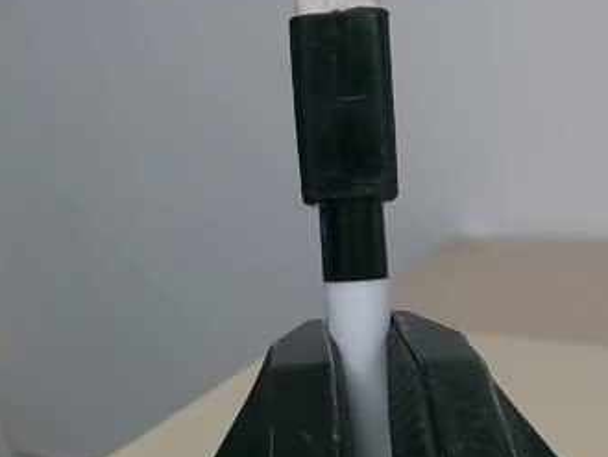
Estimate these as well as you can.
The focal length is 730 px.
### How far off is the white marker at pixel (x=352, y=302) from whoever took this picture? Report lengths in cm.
Around 9.4 centimeters.

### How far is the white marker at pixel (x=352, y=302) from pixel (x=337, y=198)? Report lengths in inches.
Approximately 0.5 inches.

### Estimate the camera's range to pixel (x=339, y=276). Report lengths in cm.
Maybe 9.4 centimeters.

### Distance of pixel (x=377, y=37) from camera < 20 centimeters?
yes

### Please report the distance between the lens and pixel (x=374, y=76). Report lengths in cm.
Its depth is about 9.2 centimeters.

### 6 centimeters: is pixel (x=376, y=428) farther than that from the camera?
yes

